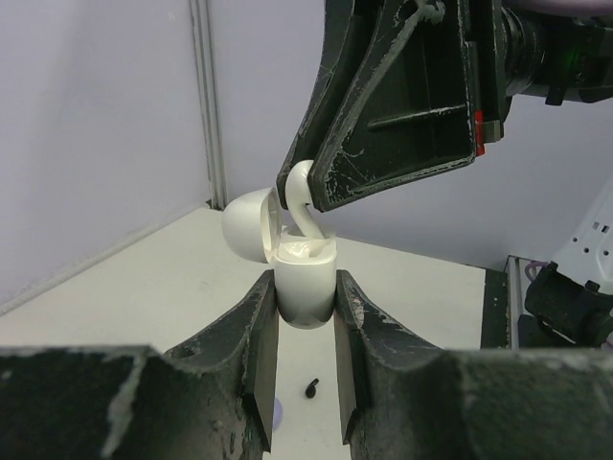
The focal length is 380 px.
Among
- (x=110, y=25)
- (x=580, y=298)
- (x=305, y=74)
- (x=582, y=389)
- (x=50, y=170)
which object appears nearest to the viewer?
(x=582, y=389)

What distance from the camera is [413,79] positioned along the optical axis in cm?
15.1

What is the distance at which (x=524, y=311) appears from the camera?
62.1cm

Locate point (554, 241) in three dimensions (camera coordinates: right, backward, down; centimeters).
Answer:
(48.1, -73.6, 2.3)

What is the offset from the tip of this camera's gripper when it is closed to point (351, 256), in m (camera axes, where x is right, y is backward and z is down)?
(0.084, -0.625, 0.037)

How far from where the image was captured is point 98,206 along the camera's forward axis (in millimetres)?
714

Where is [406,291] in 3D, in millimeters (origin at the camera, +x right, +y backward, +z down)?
(168, -666, 111)

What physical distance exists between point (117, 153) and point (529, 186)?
31.64 inches

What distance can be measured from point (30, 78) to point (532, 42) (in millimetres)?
669

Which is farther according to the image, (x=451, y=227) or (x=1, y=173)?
(x=451, y=227)

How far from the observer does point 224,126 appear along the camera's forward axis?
936mm

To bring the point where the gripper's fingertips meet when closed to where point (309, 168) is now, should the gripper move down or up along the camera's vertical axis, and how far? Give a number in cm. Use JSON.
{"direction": "up", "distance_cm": 4.0}

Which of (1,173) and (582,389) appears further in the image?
(1,173)

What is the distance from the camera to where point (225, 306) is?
620mm

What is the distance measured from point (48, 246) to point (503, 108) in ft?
2.39

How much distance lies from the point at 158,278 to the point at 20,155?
28.9 centimetres

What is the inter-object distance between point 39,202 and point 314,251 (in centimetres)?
67.1

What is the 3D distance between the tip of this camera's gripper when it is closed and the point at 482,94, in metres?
0.11

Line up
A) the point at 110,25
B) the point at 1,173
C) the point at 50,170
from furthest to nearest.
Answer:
the point at 110,25
the point at 50,170
the point at 1,173

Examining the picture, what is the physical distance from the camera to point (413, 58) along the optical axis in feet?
0.49

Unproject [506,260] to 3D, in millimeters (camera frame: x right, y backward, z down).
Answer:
(412, -790, 66)

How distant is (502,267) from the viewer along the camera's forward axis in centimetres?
79.9

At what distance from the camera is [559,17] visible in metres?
0.22

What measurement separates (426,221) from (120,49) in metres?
0.70

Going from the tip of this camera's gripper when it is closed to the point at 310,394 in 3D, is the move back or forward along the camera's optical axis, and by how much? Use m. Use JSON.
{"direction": "forward", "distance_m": 0.313}

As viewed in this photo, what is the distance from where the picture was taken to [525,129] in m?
0.68

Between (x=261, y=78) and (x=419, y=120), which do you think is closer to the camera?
(x=419, y=120)
